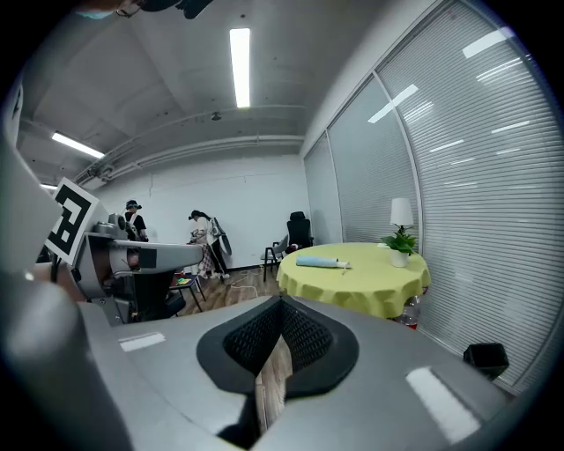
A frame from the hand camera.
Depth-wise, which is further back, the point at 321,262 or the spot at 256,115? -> the spot at 256,115
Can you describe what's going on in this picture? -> A wide-angle view past a gripper shows a room with a round, cloth-covered table holding a plant and a lamp, large panels with blinds on the right, and two people and a black office chair in the background.
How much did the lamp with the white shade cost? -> I can't tell the lamp's price from a photo.
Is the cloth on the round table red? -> No, it's yellow-green.
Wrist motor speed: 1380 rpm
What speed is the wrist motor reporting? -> 1380 rpm.
